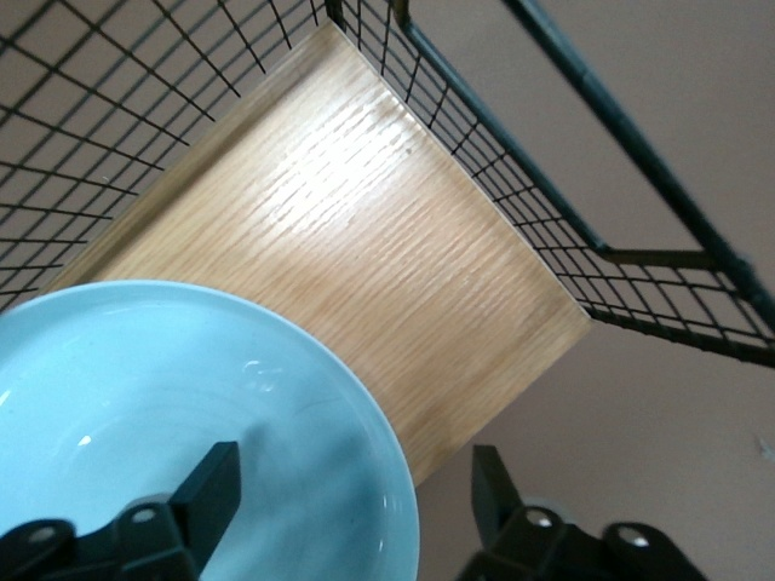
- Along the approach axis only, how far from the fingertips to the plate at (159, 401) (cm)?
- around 0.9 centimeters
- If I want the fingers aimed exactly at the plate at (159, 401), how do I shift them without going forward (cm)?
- 7.3 centimeters to the left; 1.9 centimeters up
